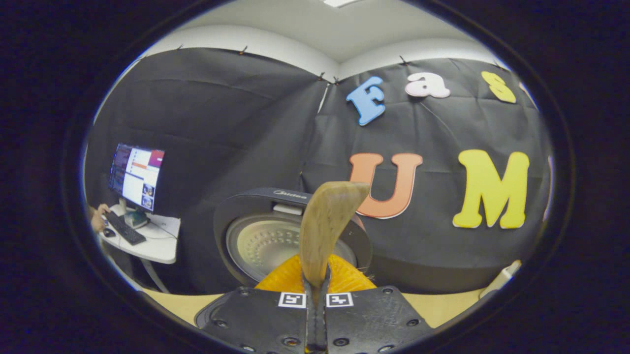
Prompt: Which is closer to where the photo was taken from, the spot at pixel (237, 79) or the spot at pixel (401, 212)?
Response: the spot at pixel (401, 212)

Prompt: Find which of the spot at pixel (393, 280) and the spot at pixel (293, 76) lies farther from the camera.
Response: the spot at pixel (293, 76)

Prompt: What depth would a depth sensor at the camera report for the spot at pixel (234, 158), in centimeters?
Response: 89 cm

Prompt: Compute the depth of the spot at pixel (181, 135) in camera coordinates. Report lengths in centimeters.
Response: 76 cm

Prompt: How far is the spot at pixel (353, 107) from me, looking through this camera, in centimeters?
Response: 82 cm

